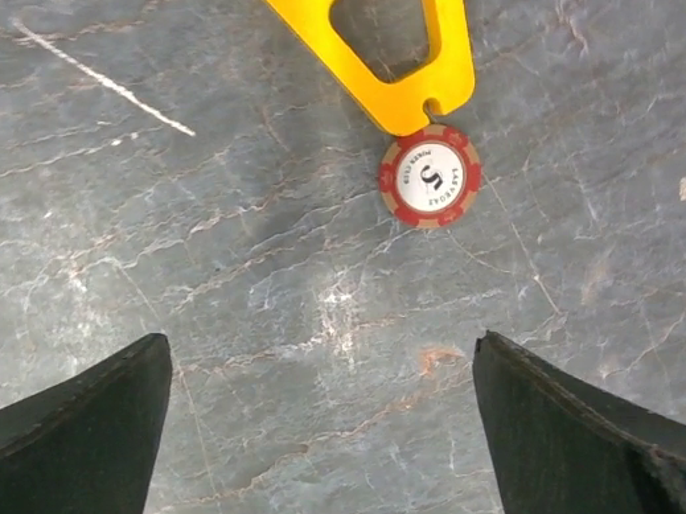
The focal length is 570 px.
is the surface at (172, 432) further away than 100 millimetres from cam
yes
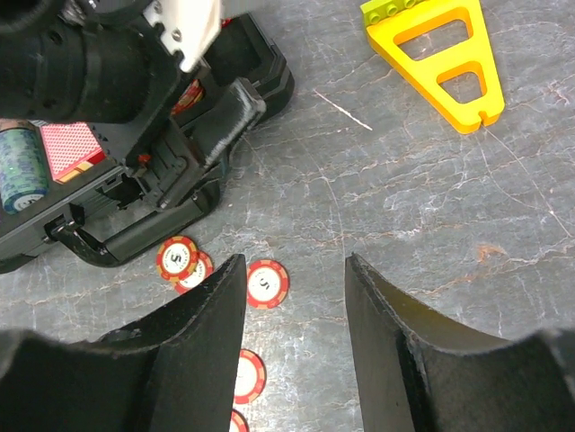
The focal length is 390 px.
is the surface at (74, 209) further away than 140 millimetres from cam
yes
